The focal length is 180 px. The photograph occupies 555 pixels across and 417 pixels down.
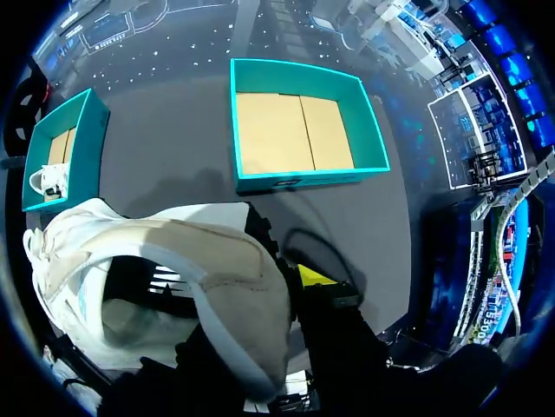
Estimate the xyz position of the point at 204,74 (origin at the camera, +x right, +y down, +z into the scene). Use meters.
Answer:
(-0.241, -0.393, 0.438)

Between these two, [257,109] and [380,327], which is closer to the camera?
[257,109]

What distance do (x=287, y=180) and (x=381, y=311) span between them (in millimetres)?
603

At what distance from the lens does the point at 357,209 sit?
1.738 feet

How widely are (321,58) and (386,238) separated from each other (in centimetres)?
75.0

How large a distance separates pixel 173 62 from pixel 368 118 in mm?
656

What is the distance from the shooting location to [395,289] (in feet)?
1.812

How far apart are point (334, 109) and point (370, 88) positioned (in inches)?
12.59

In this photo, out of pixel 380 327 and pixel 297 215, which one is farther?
pixel 380 327

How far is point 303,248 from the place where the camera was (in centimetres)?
46.5

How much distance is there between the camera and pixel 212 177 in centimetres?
42.1

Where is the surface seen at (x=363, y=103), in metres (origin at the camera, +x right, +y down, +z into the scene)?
(0.238, -0.279, 0.442)

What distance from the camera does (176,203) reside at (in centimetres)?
38.8

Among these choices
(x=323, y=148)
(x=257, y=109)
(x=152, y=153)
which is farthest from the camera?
(x=323, y=148)

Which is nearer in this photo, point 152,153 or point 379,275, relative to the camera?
point 152,153

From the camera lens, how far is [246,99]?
0.462 m

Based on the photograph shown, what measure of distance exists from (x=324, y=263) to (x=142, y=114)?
677 millimetres

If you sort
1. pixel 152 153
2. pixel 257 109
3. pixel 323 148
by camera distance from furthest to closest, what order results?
pixel 323 148
pixel 257 109
pixel 152 153

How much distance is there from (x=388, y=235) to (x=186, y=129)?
0.712 metres

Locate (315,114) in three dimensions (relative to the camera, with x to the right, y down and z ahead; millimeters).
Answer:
(104, -267, 522)

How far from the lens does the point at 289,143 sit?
0.482 m

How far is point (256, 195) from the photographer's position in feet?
1.465

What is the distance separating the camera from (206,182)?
0.416 m
